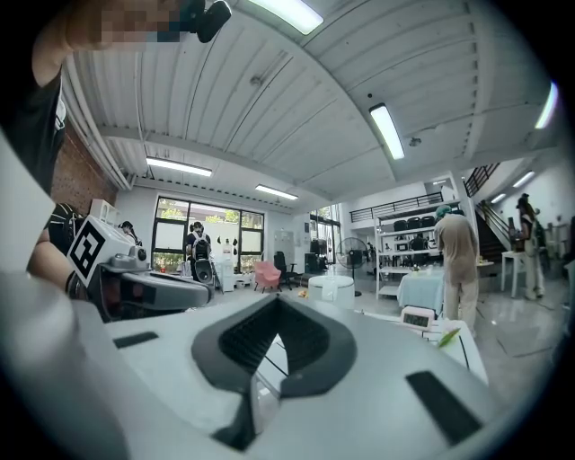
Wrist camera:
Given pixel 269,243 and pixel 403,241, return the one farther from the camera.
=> Pixel 269,243 is deeper.
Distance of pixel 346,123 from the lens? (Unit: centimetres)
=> Pixel 346,123 sits about 151 cm away.
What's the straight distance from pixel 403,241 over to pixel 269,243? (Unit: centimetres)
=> The distance is about 381 cm.
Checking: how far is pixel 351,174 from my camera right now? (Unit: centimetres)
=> Depth: 280 cm.
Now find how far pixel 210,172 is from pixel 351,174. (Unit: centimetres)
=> My estimate is 296 cm.
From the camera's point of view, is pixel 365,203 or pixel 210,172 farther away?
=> Pixel 365,203 lies farther out.
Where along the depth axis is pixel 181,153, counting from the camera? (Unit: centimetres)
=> It's about 197 cm away.
